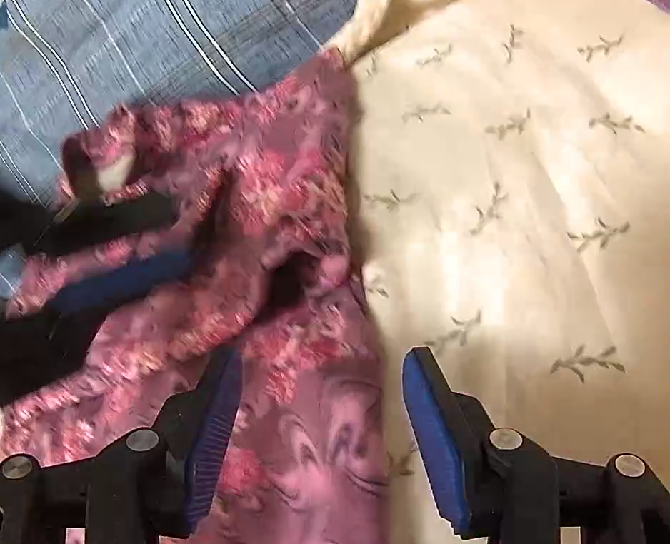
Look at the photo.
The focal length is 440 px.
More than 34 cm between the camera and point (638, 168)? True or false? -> False
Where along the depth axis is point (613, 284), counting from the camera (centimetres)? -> Approx. 12.9 cm
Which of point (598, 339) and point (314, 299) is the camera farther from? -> Point (314, 299)
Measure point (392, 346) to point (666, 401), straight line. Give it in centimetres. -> Approx. 10.5 cm
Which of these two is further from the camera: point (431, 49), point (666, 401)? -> Point (431, 49)
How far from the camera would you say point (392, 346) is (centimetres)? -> Approx. 17.0 cm
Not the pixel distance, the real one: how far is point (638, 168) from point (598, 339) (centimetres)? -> Approx. 7.0 cm
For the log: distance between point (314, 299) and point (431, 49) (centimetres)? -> Approx. 16.4 cm
